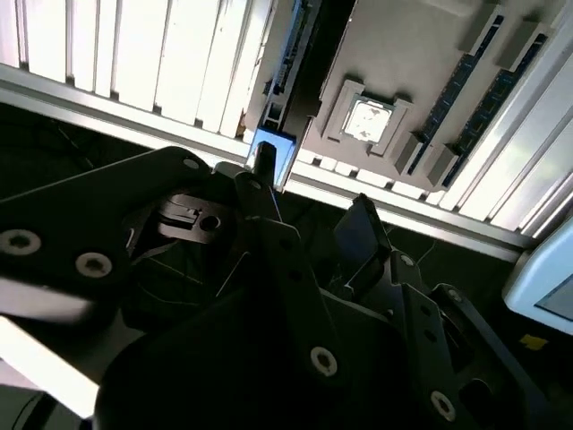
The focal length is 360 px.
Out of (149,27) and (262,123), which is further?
(149,27)

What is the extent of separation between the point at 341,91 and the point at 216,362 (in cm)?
27.5

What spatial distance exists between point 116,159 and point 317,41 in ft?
4.161

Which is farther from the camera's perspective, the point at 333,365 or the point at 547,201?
the point at 547,201

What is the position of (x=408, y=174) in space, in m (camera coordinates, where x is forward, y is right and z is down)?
(0.321, 0.112, -0.035)

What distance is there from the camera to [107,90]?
12.60 inches

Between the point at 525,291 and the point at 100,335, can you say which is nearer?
the point at 100,335

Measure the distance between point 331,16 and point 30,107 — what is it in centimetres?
31.6

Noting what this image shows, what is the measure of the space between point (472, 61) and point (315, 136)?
0.138m

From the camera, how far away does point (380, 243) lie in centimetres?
12.8

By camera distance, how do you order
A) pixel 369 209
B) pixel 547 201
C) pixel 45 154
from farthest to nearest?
pixel 45 154 → pixel 547 201 → pixel 369 209

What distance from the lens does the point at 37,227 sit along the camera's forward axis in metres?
0.065

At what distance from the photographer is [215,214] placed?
0.105 m

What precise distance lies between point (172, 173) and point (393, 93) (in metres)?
0.260

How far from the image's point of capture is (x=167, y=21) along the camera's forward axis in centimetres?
28.9

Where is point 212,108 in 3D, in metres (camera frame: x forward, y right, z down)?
(0.327, -0.067, -0.097)

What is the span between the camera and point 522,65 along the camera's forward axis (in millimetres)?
270

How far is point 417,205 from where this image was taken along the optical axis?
0.375 meters

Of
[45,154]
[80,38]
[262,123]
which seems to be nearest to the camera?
[262,123]

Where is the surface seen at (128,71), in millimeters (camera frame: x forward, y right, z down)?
(311, -139, -126)

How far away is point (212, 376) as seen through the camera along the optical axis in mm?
62

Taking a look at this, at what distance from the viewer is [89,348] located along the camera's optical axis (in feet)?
0.204

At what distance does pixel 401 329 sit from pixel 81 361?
2.76 inches
